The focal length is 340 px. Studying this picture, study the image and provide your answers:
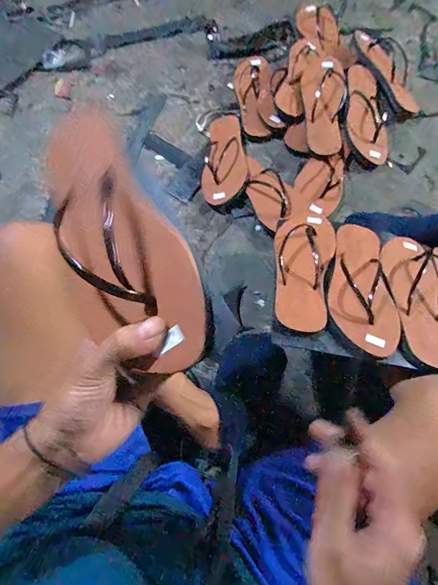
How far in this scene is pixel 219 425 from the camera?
502 mm

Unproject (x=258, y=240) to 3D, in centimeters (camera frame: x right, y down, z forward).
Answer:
(8.0, -10.6, 70.4)

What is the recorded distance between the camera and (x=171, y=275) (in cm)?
24.4

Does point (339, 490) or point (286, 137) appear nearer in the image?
point (339, 490)

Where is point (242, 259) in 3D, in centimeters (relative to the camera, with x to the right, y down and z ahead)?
(4.7, -6.7, 69.3)

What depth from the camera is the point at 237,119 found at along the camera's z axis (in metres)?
0.82

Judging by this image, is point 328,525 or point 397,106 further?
point 397,106

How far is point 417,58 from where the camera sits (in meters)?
0.87

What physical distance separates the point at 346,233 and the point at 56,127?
0.76 m

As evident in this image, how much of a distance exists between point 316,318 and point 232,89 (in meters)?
0.67

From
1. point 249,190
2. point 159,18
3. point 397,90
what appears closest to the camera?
point 249,190

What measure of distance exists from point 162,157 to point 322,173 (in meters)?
0.37

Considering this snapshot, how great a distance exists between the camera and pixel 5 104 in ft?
2.87

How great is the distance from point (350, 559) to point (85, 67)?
1.11 m

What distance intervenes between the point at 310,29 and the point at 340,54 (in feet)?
0.33

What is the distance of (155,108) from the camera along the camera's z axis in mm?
863

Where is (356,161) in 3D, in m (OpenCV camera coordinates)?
(0.297, -0.284, 0.744)

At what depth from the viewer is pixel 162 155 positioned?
2.696ft

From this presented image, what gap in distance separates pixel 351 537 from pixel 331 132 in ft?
2.42

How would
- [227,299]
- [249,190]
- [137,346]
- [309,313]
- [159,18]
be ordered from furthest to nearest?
[159,18], [249,190], [227,299], [309,313], [137,346]

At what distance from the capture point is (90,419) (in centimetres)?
23.8

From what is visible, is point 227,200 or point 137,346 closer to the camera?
point 137,346

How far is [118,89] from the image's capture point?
2.888 ft
